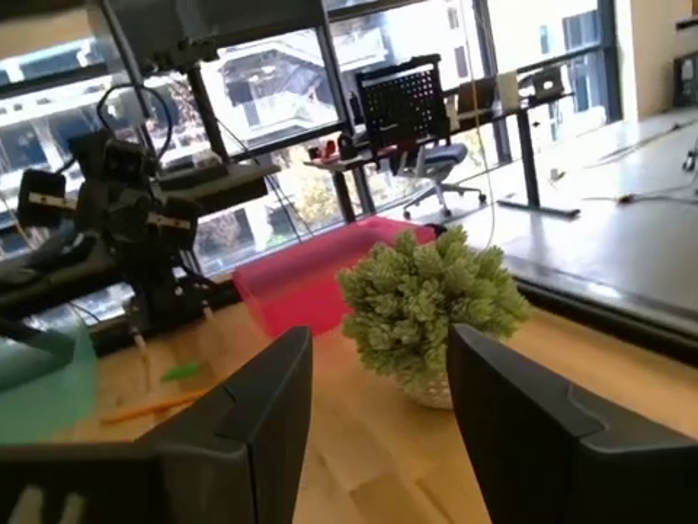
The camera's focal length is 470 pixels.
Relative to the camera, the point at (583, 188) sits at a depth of 360 cm.
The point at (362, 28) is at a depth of 386 cm.
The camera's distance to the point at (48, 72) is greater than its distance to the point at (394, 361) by 280 cm.
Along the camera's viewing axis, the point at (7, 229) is 329 cm out.
